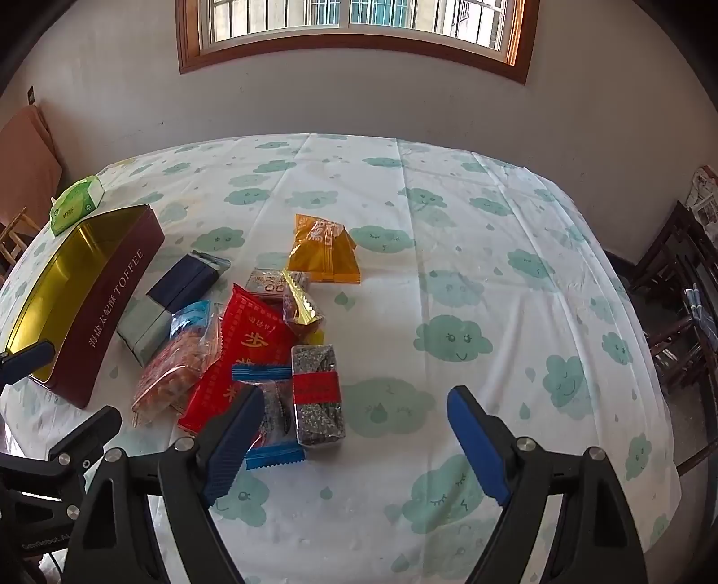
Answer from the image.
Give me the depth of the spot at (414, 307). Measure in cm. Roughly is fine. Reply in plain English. The estimated depth of the spot at (414, 307) from the camera is 23 centimetres.
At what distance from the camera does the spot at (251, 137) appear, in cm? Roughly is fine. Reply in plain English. From where the picture was taken, the spot at (251, 137) is about 50 centimetres away.
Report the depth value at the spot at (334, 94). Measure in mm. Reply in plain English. In camera coordinates, the spot at (334, 94) has a depth of 889 millimetres.
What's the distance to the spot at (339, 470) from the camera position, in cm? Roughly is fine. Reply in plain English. The spot at (339, 470) lies at roughly 15 centimetres from the camera.
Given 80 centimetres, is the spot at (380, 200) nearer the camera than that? yes
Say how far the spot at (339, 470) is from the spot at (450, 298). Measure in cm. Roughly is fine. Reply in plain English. The segment joining the spot at (339, 470) and the spot at (450, 298) has a length of 17 centimetres.
